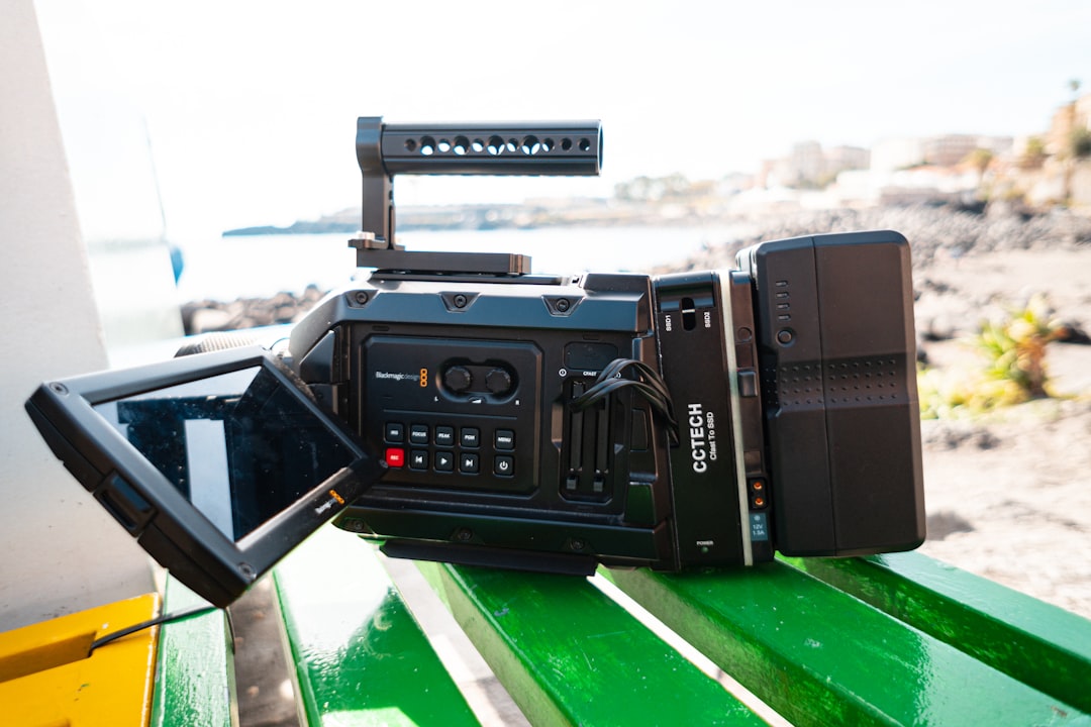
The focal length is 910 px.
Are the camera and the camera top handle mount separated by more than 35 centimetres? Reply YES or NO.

YES.

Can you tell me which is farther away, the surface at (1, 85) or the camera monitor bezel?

The surface at (1, 85).

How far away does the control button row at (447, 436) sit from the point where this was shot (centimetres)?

45.2 centimetres.

